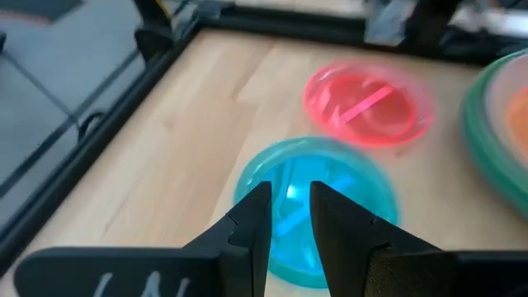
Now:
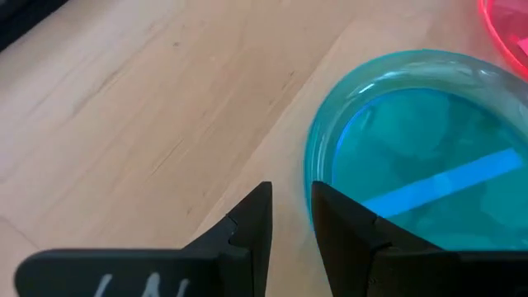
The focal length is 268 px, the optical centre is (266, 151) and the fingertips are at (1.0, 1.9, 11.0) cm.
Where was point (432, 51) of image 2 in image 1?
[292, 138]
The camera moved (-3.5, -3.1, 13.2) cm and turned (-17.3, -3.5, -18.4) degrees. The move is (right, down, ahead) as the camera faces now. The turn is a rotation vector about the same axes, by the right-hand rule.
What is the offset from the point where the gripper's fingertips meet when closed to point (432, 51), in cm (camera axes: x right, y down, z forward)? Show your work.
Same point in image 1: (292, 138)
Lens distortion: small
Corrected for the turn = (292, 138) rotated by (17.3, 3.5, 18.4) degrees = (327, 67)
Disparity in x = 327 - 432 = -105 px
Pixels from centre = 327 - 266 = 61 px
Depth = (focal length * move right - pixels from centre * move ahead) / disparity = (268 * (-3.5) - 61 * 13.2) / (-105) = (-938 - 805.2) / (-105) = -1743.2 / (-105) = 16.6 cm
Right of the camera: about 10.5 cm
Down from the camera: about -6.3 cm
From the fingertips = (right, down, depth) - fingertips = (10.5, -6.3, 16.6) - (1.0, 1.9, 11.0) = (9.5, -8.2, 5.6) cm
Is that point where the fingertips would close? no
